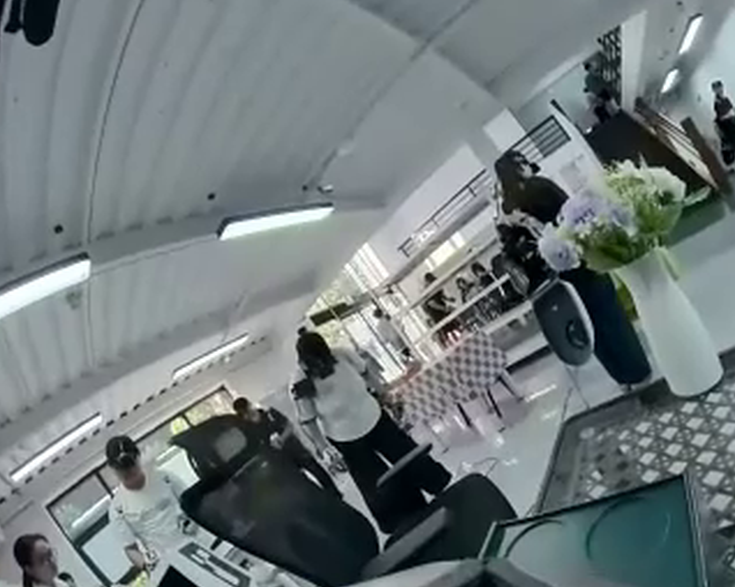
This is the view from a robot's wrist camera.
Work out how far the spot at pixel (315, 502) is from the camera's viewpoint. 99.8 cm or so.
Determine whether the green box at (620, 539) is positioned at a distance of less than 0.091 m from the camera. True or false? False.
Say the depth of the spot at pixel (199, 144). Around 237.5 cm.
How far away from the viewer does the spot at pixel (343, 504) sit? Around 107.1 cm.
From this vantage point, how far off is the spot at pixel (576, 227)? 39.2 cm from the camera.
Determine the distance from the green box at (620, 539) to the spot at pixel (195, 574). Looks like 32.3 cm.
